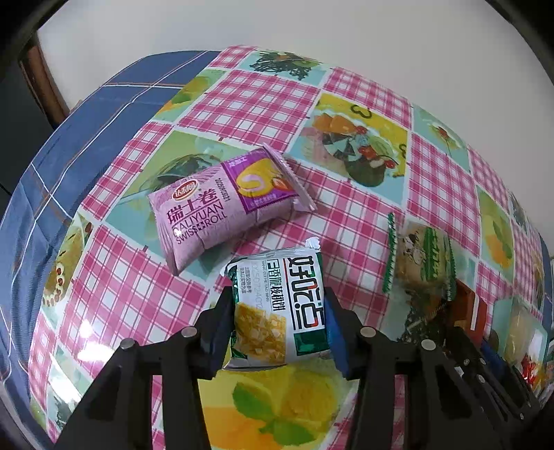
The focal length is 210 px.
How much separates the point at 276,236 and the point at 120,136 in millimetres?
223

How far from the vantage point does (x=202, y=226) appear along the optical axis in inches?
4.58

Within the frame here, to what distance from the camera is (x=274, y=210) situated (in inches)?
5.18

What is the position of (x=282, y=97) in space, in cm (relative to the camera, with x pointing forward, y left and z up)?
(20.2, -0.7, 15.9)

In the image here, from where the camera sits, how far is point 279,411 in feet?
0.350

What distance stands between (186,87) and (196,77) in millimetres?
25

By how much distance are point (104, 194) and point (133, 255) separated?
82 mm

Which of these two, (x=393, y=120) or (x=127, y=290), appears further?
(x=393, y=120)

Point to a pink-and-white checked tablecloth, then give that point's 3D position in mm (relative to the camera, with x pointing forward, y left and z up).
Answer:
(249, 104), at (196, 28, 145)

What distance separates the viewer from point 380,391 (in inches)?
1.76

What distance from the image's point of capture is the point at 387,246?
15.5 cm

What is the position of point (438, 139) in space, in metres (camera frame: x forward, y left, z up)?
(0.203, -0.222, 0.134)

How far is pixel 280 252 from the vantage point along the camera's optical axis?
0.119 meters

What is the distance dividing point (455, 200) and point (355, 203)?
0.456 ft

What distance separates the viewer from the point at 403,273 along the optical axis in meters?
0.134

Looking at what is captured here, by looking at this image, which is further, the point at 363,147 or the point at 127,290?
the point at 363,147

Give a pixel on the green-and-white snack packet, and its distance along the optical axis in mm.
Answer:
(279, 310), 102 mm

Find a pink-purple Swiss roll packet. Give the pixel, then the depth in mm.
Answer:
(222, 207), 119 mm

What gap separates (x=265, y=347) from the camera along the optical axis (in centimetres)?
9.5

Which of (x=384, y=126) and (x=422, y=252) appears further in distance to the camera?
(x=384, y=126)
